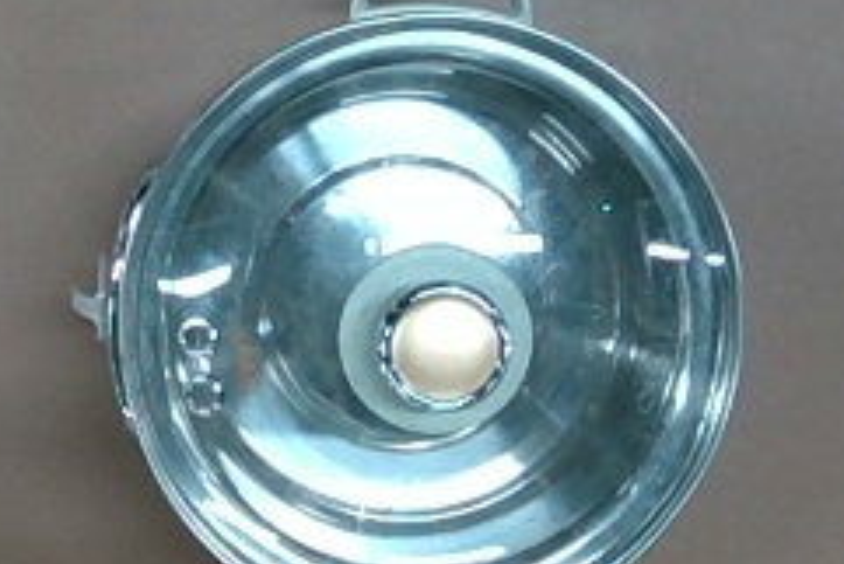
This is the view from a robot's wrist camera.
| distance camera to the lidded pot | 48.1 centimeters. |
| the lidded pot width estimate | 25.3 centimeters. |
